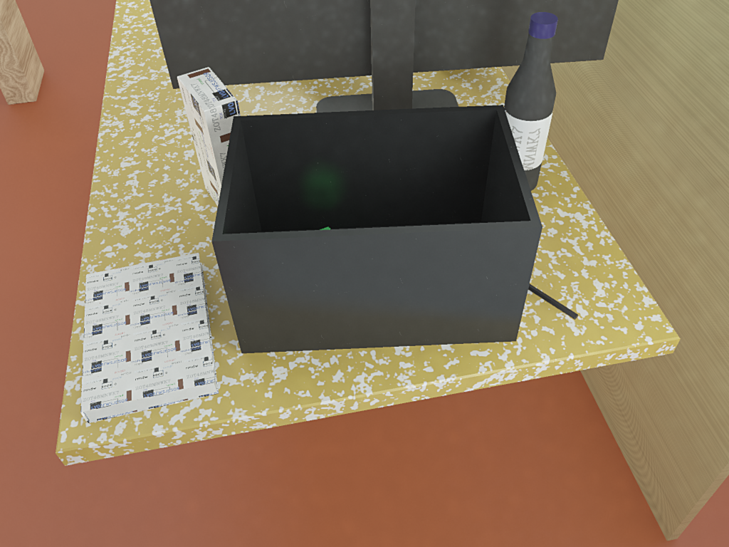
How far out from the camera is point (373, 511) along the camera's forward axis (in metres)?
1.257

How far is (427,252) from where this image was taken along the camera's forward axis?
621mm

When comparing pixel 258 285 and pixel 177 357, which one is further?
pixel 177 357

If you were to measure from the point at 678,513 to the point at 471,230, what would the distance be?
83.9 centimetres

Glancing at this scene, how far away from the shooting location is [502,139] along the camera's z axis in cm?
70.9

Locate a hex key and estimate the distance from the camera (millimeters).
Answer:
(552, 302), 756 millimeters

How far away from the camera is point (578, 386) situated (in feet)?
4.706

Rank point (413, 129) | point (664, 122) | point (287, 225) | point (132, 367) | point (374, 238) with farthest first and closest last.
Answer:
point (664, 122), point (287, 225), point (413, 129), point (132, 367), point (374, 238)

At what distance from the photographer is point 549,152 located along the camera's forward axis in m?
0.957

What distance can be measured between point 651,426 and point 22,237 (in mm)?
1610

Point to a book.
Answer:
[146,338]

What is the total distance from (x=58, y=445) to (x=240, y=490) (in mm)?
689

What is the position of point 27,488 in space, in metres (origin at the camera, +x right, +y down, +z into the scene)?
(-0.662, 0.423, 1.305)

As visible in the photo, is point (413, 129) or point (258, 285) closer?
point (258, 285)

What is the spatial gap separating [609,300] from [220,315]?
0.446 meters

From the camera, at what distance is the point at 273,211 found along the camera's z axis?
0.830 m

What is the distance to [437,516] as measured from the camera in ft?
4.092

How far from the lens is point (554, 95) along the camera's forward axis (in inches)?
31.59

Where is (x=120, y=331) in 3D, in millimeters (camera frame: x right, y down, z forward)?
(-265, 63, 722)
